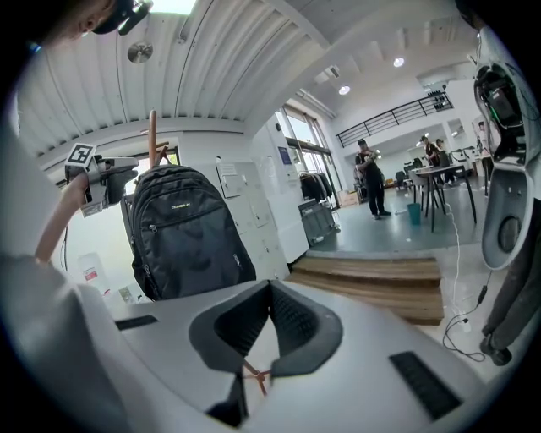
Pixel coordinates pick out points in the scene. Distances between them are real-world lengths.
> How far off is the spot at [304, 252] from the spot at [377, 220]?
1.72 meters
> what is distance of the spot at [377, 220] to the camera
2.21 meters
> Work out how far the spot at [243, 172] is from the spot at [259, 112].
1.18 meters
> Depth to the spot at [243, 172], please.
1.59 meters
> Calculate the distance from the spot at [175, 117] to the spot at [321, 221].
3.21 meters
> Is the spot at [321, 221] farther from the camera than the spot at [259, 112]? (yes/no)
yes
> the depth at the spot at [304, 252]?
2.13 meters
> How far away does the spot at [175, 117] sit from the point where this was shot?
1.34 meters
